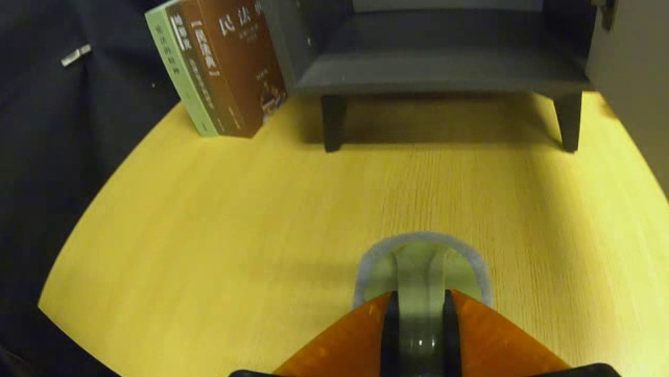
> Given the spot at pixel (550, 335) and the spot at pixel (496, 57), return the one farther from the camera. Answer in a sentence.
Depth comparison of the spot at pixel (550, 335) and the spot at pixel (496, 57): the farther is the spot at pixel (496, 57).
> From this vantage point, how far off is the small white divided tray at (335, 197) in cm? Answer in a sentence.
I can't answer that: there isn't a small white divided tray in the photo.
